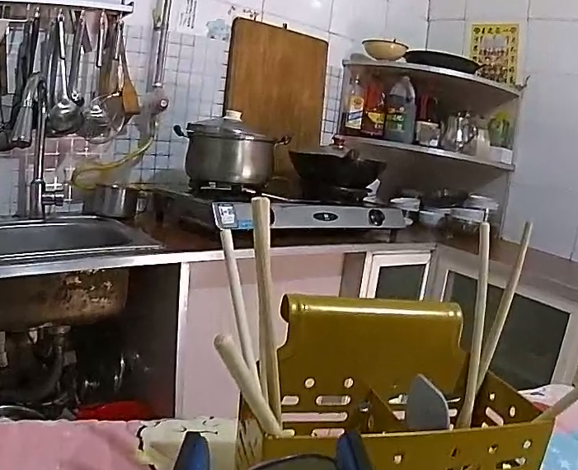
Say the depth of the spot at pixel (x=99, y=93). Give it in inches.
54.4 inches from the camera.

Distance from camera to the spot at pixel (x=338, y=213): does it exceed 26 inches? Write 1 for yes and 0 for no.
1

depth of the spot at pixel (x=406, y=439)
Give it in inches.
7.7 inches, roughly.

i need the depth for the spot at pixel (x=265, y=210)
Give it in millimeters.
It's about 261 millimeters away.

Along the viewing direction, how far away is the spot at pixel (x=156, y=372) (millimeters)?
1207 millimeters from the camera.

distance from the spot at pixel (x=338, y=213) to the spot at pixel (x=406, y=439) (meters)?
The distance is about 1.262 meters.

